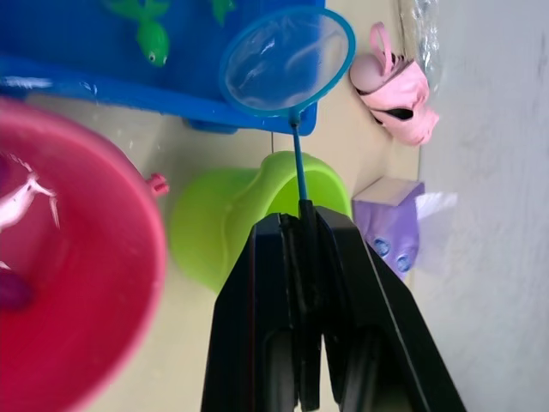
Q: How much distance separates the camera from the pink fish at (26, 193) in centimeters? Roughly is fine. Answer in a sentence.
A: The depth is 16cm.
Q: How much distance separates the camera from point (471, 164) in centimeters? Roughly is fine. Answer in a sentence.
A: The depth is 60cm.
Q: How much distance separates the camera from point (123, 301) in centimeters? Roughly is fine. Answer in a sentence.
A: The depth is 15cm.
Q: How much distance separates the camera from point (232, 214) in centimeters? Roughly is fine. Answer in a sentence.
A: The depth is 19cm.
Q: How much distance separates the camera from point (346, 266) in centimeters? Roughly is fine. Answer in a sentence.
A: The depth is 6cm.
